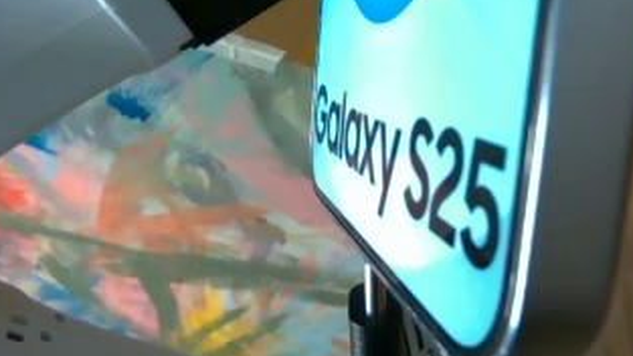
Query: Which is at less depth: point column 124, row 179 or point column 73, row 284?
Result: point column 124, row 179
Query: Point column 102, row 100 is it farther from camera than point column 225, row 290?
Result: nope
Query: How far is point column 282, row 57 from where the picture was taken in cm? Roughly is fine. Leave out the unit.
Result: 90
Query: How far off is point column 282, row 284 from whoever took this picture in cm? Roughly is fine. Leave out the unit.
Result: 123
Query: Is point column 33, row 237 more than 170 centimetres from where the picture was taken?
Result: nope
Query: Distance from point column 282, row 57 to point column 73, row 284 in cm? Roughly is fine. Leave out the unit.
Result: 59
